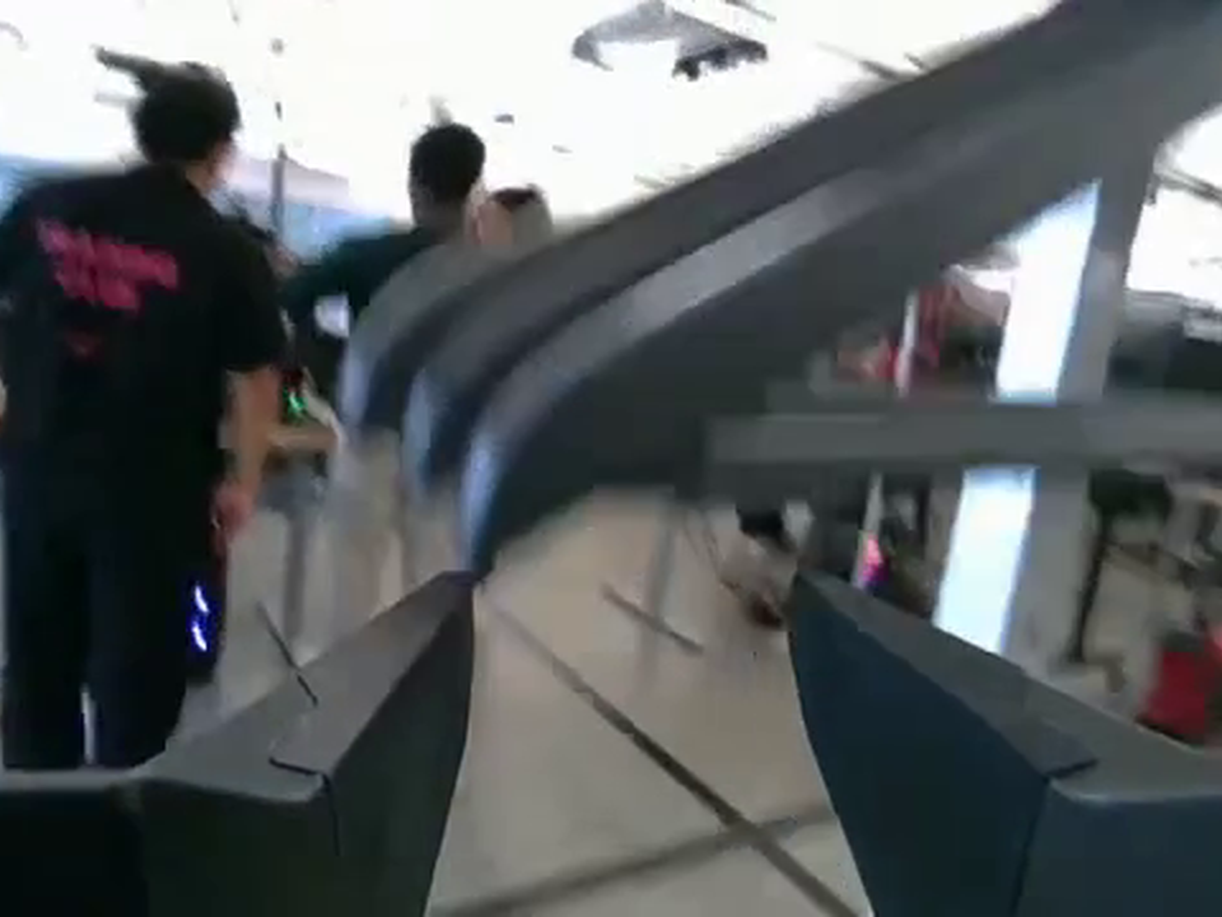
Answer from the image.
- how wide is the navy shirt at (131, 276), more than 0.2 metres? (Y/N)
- Y.
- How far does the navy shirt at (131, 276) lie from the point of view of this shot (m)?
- Approximately 1.26 metres.
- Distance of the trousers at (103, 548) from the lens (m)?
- Approximately 1.35 metres.
